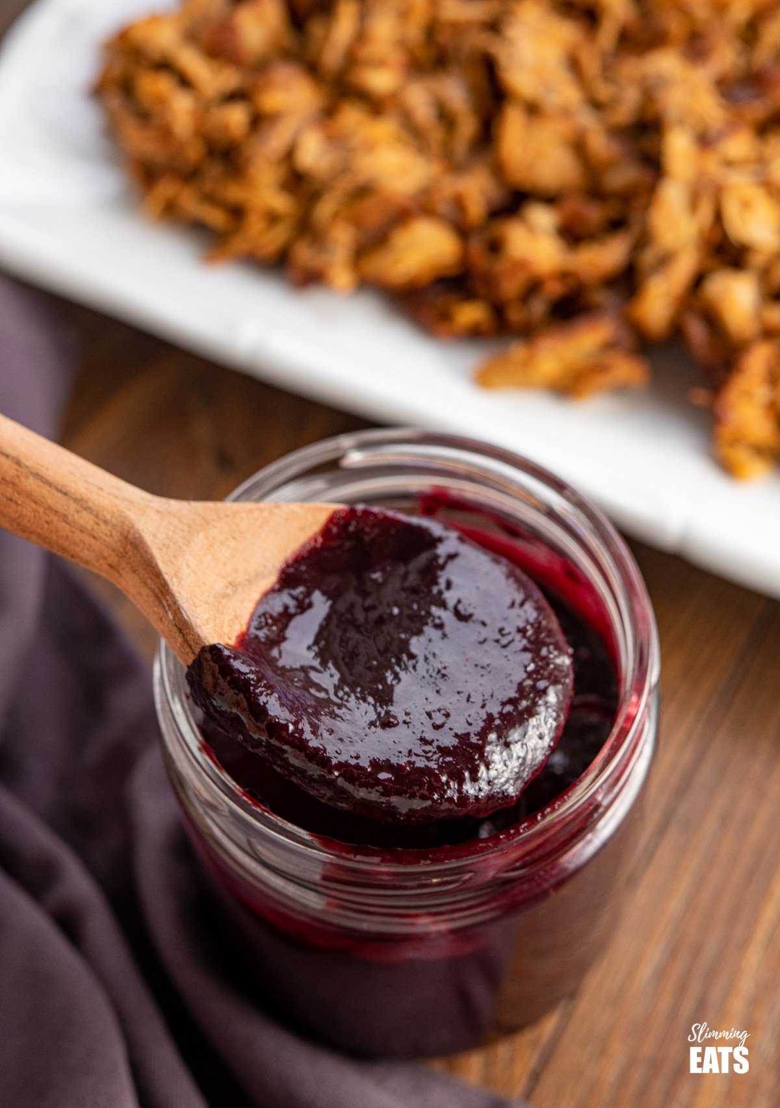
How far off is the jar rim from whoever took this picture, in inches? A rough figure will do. 10 in
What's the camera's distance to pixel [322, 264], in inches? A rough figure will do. 14 in
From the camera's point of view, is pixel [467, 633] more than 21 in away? no
